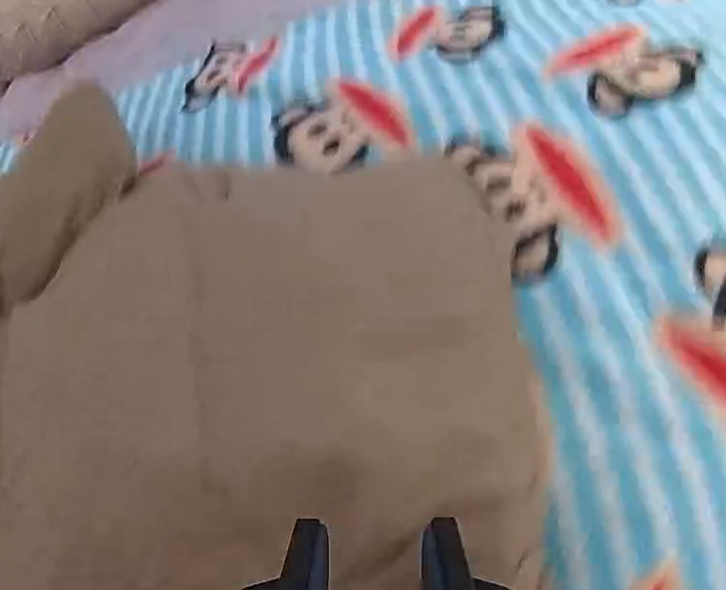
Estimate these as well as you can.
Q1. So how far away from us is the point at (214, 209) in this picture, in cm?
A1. 24.8 centimetres

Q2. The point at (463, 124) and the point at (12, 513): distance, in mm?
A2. 268 millimetres

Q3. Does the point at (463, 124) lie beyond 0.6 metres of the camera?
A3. no

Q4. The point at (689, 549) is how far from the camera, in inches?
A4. 6.2 inches

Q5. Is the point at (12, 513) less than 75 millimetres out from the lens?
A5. no

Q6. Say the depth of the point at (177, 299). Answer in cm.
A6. 21.3 centimetres

